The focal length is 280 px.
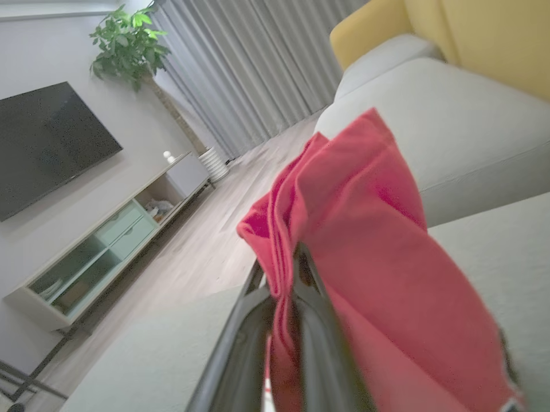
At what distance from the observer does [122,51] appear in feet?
9.38

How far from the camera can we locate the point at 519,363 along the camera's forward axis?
0.17 metres

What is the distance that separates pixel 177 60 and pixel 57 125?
188.1cm

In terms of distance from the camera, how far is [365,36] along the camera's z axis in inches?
90.96

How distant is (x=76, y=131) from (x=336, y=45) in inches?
89.99

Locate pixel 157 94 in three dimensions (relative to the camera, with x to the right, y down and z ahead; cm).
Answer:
(-129.7, -123.7, 324.3)

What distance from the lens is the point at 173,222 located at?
3037mm

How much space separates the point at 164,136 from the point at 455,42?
9.516 ft

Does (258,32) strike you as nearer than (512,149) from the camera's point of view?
No

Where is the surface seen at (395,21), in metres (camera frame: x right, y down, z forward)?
(0.894, -1.374, 2.157)

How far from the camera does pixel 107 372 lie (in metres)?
0.49

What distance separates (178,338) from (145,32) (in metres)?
3.38

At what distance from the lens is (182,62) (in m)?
3.67

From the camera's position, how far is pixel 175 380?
0.35 meters

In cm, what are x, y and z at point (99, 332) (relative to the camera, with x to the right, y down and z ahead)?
(-109.4, 79.0, 169.9)

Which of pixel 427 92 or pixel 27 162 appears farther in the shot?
pixel 27 162

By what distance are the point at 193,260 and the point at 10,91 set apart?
1948 mm

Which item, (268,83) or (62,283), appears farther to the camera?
(268,83)

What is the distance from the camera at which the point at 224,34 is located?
3375 millimetres

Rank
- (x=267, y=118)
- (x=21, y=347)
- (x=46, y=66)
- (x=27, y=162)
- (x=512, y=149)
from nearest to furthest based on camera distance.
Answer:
(x=512, y=149) → (x=21, y=347) → (x=27, y=162) → (x=46, y=66) → (x=267, y=118)

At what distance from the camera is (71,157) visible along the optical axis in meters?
2.27

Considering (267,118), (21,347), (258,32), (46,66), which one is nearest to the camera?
(21,347)

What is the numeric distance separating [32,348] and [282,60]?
345.2 centimetres
